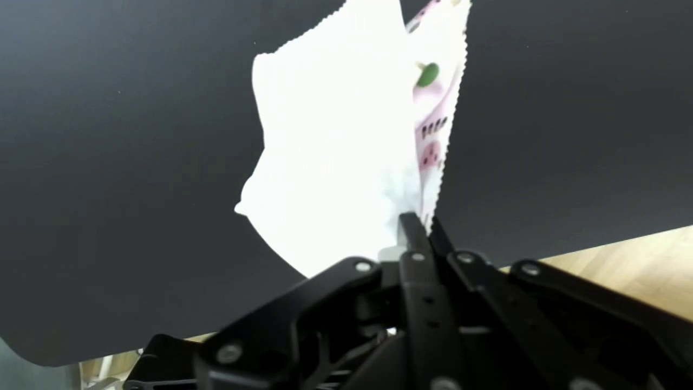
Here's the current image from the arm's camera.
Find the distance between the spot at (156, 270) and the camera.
52.7 centimeters

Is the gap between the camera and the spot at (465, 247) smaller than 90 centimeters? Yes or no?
Yes

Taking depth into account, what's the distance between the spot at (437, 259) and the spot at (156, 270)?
49.1 centimeters

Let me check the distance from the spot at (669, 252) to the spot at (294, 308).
176.5 centimeters

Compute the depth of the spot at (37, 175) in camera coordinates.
47.2 centimeters

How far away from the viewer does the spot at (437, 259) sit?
13.5 centimeters

